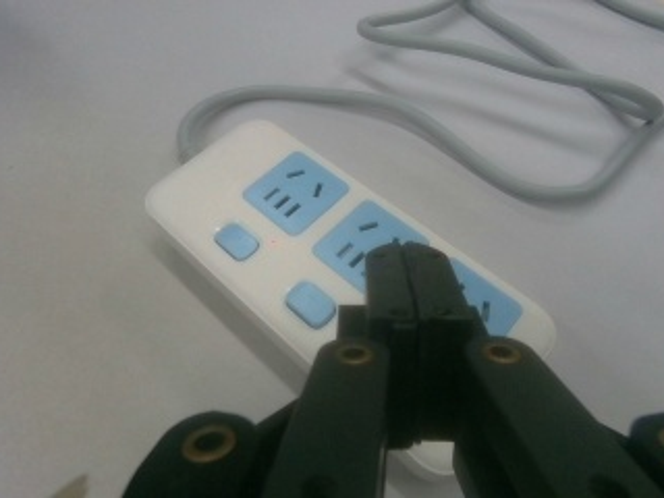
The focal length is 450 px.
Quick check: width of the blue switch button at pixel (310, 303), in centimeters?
1.2 centimetres
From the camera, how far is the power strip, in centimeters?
18.4 centimetres
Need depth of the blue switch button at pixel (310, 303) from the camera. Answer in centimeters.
16.3 centimetres
